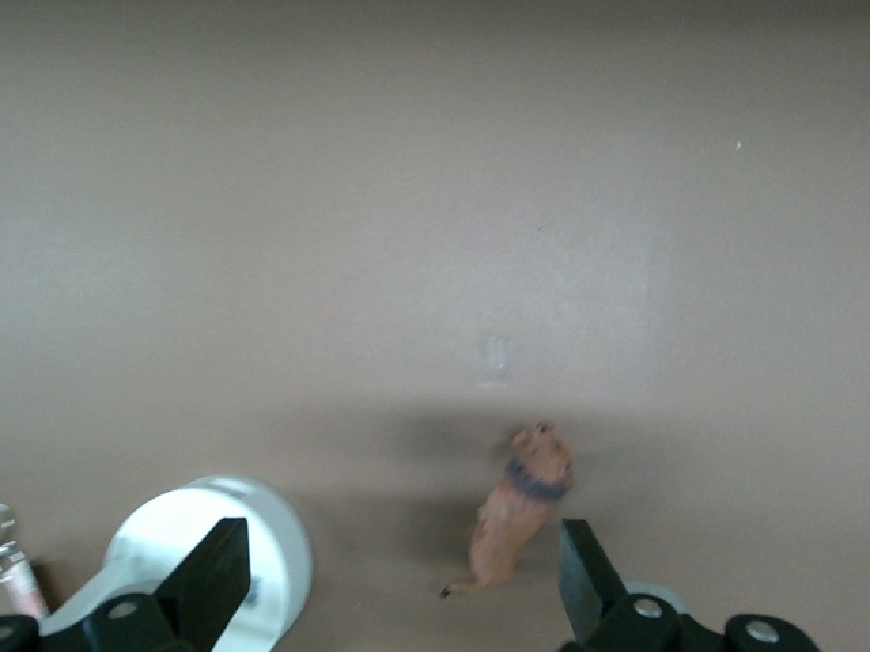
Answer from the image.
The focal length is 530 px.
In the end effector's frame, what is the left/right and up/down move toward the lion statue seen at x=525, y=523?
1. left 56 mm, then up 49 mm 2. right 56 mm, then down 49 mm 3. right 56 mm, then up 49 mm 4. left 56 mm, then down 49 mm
2.
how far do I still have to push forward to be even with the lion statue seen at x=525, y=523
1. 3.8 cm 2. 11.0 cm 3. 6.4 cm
2.
